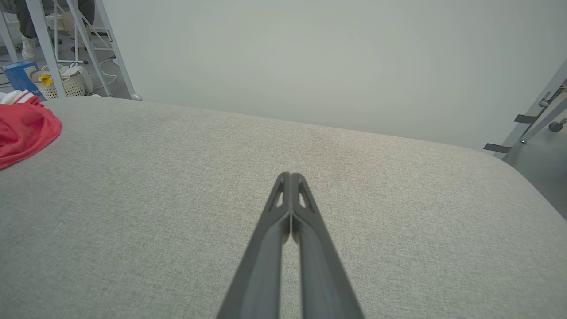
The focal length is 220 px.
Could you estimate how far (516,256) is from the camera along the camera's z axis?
0.224 m

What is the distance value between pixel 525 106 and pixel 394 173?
427 millimetres

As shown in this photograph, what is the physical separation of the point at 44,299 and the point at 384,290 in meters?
0.292

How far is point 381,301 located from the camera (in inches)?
7.30

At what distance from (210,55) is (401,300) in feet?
2.082

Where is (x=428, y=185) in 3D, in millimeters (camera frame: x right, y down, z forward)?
(203, 38, 298)

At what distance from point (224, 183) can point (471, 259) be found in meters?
0.282

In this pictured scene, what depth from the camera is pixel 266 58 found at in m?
0.545

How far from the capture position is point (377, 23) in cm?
44.2

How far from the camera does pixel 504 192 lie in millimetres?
308

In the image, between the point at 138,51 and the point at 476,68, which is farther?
the point at 138,51

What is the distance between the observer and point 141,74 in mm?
681

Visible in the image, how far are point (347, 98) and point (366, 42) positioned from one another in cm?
13.1

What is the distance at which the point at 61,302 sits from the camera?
0.169 meters

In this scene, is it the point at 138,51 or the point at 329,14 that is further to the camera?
the point at 138,51

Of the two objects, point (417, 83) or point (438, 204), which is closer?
point (438, 204)

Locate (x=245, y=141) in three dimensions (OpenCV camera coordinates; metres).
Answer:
(-0.058, -0.026, 0.344)

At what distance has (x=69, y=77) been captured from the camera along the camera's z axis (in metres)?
1.071

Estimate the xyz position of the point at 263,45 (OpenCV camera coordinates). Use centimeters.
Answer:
(-4.5, -27.4, 52.8)

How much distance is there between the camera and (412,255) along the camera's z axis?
0.217 meters

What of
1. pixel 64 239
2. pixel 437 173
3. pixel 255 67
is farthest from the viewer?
pixel 255 67

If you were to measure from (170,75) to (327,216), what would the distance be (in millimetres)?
646

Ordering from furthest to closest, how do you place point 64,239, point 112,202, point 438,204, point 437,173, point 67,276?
point 437,173, point 438,204, point 112,202, point 64,239, point 67,276
